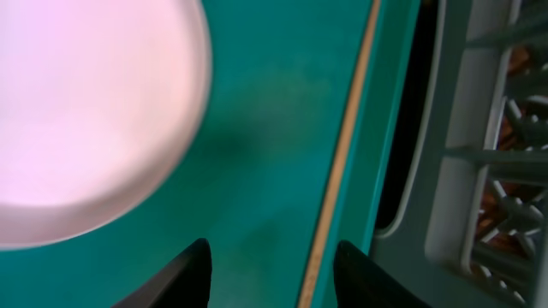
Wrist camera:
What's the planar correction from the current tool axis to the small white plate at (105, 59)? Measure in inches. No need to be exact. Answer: 4 inches to the left, then 2 inches up.
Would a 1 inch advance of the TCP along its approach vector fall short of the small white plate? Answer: Yes.
